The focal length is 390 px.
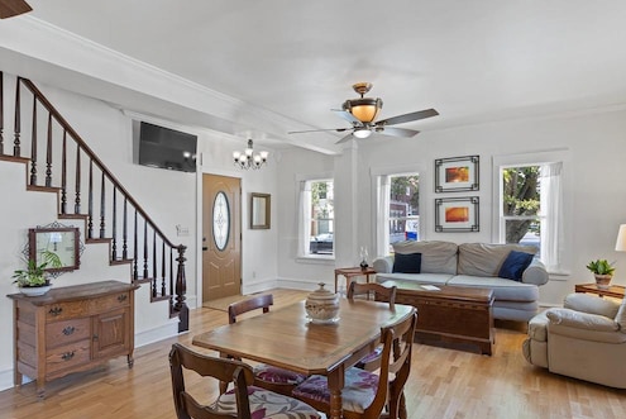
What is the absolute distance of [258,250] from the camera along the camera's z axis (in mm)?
7384

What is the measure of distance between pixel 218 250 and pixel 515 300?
4.37m

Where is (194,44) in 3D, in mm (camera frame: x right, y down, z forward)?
(-941, -1293, 3103)

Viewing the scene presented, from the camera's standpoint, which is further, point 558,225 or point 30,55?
point 558,225

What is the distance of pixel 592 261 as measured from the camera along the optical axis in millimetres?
5063

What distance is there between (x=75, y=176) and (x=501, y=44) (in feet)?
14.1

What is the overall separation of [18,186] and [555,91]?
212 inches

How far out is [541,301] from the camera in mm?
5368

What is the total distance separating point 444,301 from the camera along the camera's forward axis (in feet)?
13.7

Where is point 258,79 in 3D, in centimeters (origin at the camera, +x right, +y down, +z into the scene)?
(-54, -127, 386)

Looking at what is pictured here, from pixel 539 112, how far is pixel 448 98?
5.01ft

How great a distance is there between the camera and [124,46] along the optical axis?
10.2 feet

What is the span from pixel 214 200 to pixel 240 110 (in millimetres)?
2232

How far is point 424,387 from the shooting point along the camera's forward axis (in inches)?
125

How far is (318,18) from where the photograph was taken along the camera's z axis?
273 centimetres

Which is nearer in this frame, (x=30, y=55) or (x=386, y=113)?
(x=30, y=55)

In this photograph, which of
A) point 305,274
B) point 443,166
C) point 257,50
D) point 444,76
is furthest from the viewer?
point 305,274

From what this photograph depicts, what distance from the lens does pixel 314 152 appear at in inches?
291

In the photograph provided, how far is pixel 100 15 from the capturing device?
2643mm

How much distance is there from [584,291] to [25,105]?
6.26 meters

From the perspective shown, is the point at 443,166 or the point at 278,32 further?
the point at 443,166

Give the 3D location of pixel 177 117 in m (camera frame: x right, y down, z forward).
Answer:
(-1.48, -1.01, 4.28)

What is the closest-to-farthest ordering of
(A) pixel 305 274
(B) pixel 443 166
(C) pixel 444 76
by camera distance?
(C) pixel 444 76
(B) pixel 443 166
(A) pixel 305 274
